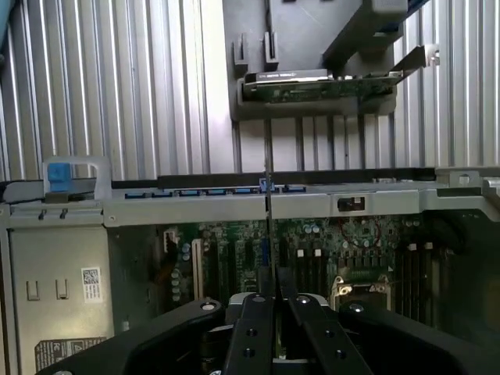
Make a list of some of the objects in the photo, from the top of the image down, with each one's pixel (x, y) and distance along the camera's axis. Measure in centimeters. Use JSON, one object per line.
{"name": "black plastic holder", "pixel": [344, 37], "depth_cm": 30.6}
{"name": "open computer chassis", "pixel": [387, 238], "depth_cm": 38.0}

